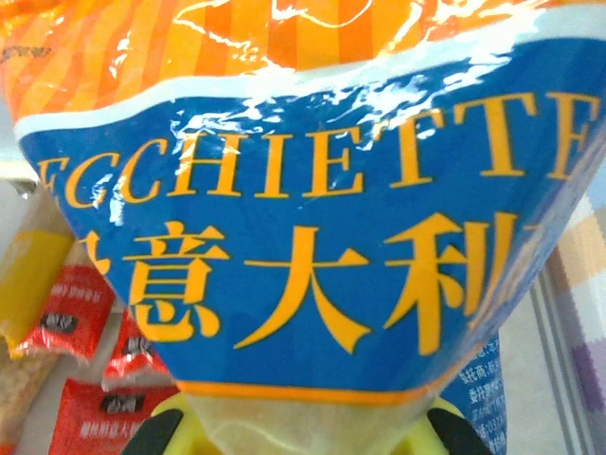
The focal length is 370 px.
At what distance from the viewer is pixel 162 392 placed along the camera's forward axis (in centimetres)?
45.4

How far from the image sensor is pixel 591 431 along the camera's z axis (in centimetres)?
49.6

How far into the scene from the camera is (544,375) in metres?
0.505

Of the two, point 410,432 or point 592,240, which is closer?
point 410,432

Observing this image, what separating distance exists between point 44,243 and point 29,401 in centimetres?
19.4

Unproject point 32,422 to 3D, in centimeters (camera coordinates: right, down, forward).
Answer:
(-33.2, 24.1, 46.0)

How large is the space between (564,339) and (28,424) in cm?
73.8

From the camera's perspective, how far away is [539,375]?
19.86 inches

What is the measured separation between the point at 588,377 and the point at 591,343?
0.048 metres

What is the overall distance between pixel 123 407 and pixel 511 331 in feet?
1.733

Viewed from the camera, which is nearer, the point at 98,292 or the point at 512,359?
the point at 98,292

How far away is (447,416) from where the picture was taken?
0.199 ft

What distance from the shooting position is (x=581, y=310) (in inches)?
22.01

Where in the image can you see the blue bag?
(312, 237)

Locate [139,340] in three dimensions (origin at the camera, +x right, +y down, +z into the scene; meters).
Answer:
(-0.175, 0.123, 0.408)

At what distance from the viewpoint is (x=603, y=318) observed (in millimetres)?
518

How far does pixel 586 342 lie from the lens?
54.5 cm

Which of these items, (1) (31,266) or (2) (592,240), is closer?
(1) (31,266)
